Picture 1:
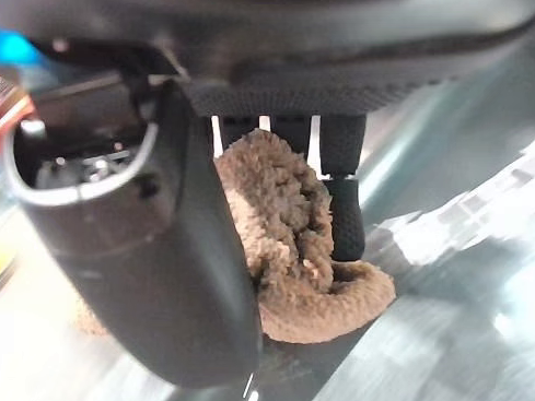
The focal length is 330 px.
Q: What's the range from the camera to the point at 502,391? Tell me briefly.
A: Depth: 10.8 centimeters.
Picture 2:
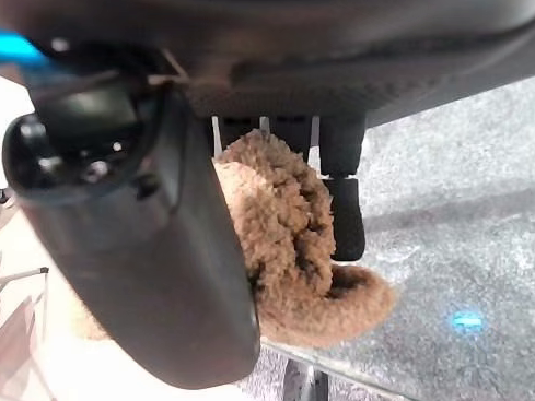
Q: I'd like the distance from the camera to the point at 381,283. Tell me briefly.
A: The depth is 9.0 centimeters.
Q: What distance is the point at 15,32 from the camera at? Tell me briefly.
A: Close to 4.7 centimeters.
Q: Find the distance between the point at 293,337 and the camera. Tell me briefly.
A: Maybe 8.2 centimeters.
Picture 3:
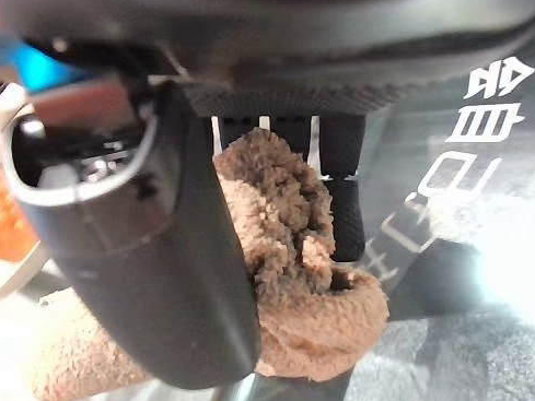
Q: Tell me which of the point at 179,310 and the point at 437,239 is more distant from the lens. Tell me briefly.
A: The farther one is the point at 437,239.
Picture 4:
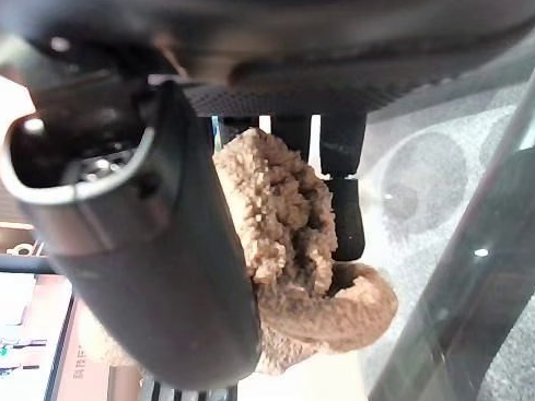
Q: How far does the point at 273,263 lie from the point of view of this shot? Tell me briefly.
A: It's roughly 8.4 centimeters from the lens.
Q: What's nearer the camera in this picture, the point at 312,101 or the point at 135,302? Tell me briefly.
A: The nearer one is the point at 135,302.
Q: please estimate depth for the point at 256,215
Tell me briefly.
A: The camera is 8.6 centimeters from the point at 256,215.
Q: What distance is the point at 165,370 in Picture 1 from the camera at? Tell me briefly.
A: Approximately 7.3 centimeters.
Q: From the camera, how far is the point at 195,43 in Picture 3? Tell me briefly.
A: Maybe 4.9 centimeters.
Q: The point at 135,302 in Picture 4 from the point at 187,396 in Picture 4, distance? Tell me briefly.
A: Around 18.8 centimeters, point to point.
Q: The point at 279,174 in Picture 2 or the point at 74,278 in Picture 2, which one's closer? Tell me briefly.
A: I'd say the point at 74,278 in Picture 2.
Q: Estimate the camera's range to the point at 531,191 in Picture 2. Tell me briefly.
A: Depth: 41.6 centimeters.
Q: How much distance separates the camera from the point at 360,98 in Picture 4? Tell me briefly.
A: Somewhere near 8.1 centimeters.
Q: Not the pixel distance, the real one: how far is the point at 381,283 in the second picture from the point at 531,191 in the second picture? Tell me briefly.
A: 44.4 centimeters or so.
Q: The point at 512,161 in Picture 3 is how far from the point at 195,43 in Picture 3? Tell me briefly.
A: 14.5 centimeters
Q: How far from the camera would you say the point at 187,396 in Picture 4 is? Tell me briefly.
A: 20.9 centimeters.
